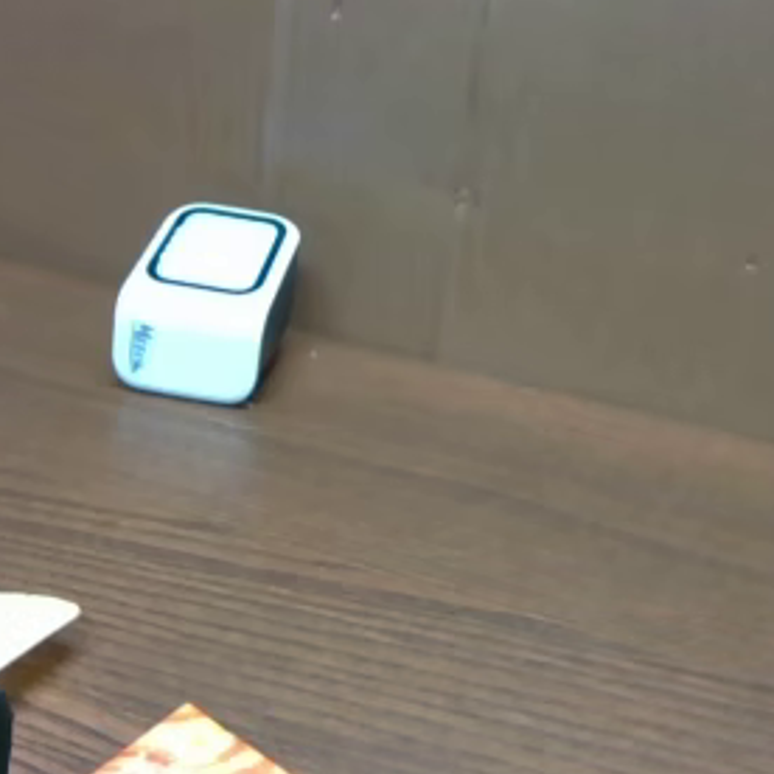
Operator: If the robot grabbed at the view's centre and missed the scanner, on which side of the scanner did that attempt land, right or left?
Robot: right
Operator: Which half of the picture (left or right) would you mask so that the scanner disappears?
Robot: left
